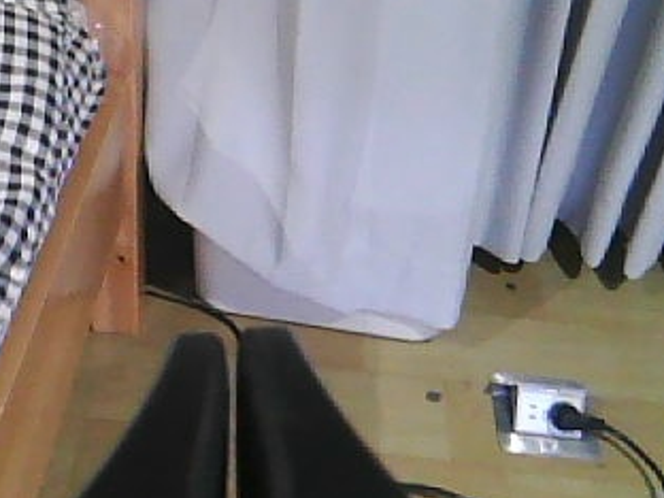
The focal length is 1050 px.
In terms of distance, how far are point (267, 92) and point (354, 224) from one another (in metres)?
0.205

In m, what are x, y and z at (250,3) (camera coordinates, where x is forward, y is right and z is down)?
(1.149, -0.090, -0.272)

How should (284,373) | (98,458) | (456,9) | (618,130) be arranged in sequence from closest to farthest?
(284,373) < (456,9) < (98,458) < (618,130)

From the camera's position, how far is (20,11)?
0.909m

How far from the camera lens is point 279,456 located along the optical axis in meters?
0.092

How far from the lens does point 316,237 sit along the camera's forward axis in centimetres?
126.8

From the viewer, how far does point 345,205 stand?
49.92 inches

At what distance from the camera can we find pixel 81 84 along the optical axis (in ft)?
3.211

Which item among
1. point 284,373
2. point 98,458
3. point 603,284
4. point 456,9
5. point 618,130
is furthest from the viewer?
point 603,284

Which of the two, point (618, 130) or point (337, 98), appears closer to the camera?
point (337, 98)

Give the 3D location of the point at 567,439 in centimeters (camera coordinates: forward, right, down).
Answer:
(134.7, 28.1, 22.7)

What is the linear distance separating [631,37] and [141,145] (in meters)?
0.622

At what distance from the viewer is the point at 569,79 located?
1337 mm

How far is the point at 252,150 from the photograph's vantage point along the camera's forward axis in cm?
121.2

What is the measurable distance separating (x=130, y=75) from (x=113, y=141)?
81 mm

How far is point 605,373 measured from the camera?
1.443 metres

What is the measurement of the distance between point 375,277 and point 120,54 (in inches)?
17.19

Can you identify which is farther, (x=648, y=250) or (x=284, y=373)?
(x=648, y=250)

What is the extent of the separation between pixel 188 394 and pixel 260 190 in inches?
44.83

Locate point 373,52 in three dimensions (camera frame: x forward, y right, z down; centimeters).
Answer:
(117.9, 4.7, -22.1)

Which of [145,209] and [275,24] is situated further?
[145,209]

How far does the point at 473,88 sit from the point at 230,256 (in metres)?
0.375

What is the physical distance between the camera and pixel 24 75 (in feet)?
2.803
